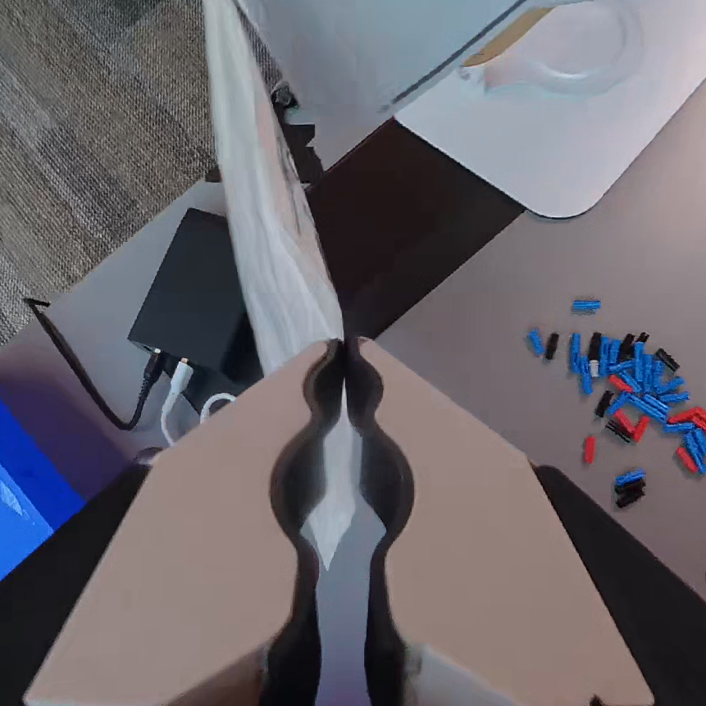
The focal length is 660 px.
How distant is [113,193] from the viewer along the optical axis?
1.347 m

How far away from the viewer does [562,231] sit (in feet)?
1.439

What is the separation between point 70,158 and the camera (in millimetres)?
1388

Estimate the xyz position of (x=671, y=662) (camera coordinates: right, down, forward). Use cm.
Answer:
(3.3, 3.3, 6.7)

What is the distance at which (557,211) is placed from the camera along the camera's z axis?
43.9 centimetres

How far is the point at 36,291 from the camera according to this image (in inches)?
51.20

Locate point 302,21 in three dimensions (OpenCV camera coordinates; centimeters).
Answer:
(-1.9, -12.1, 25.6)

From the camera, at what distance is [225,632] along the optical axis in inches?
2.72

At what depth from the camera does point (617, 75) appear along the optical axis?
46.0cm

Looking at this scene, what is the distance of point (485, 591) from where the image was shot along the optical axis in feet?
0.245

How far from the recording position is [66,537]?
0.268 ft
